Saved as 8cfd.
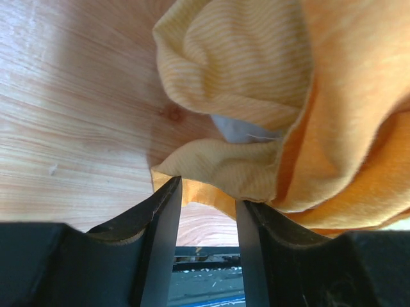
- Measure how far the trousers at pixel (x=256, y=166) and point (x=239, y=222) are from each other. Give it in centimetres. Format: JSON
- {"estimate_cm": 3}
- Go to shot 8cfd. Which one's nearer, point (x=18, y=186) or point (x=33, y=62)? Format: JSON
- {"estimate": "point (x=33, y=62)"}
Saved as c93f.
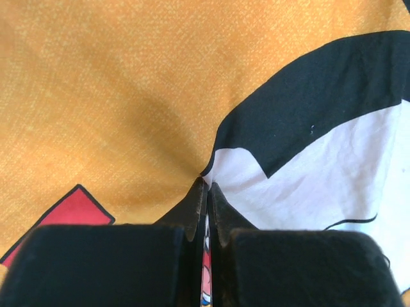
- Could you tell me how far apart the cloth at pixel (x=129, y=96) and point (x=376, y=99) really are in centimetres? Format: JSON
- {"estimate_cm": 14}
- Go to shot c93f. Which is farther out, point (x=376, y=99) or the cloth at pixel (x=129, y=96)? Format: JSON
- {"estimate": "point (x=376, y=99)"}
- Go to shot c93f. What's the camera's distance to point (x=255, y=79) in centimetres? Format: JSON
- {"estimate_cm": 13}
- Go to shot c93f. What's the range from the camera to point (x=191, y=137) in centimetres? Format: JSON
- {"estimate_cm": 13}
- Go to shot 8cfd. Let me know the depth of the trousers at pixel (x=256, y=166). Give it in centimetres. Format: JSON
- {"estimate_cm": 12}
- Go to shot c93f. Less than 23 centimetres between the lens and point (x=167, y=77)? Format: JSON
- {"estimate": true}
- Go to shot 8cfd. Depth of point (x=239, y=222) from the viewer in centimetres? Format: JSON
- {"estimate_cm": 12}
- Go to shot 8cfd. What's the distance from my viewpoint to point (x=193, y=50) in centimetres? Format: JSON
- {"estimate_cm": 10}
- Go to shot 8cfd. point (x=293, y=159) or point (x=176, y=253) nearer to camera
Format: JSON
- {"estimate": "point (x=293, y=159)"}
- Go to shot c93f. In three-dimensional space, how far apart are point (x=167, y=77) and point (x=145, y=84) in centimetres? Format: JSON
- {"estimate_cm": 1}
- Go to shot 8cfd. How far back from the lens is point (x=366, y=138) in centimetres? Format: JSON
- {"estimate_cm": 8}
